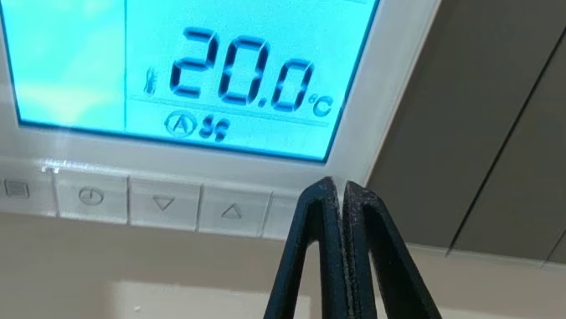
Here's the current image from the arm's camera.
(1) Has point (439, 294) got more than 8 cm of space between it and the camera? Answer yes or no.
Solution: Yes
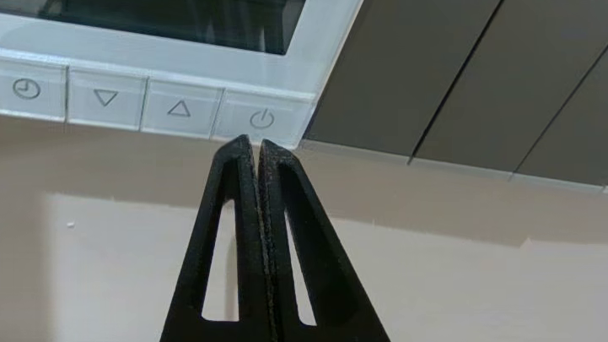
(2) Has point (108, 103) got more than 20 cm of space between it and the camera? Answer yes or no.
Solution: No
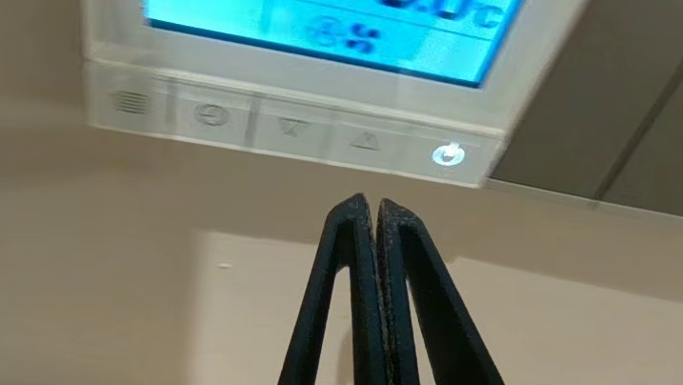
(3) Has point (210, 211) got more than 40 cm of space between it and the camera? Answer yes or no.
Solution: No
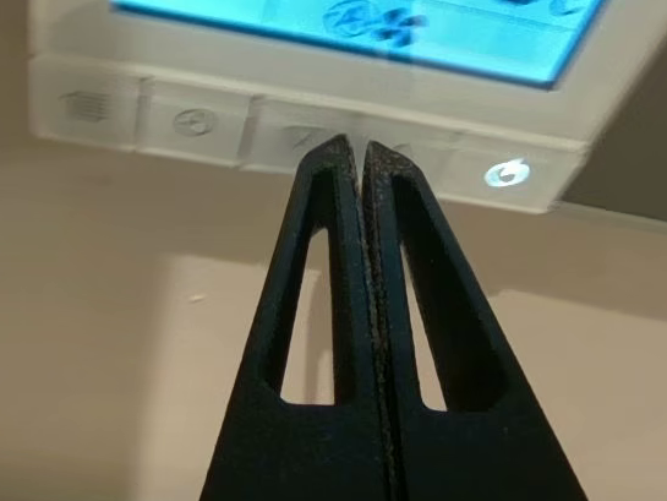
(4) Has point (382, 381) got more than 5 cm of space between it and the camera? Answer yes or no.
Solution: Yes
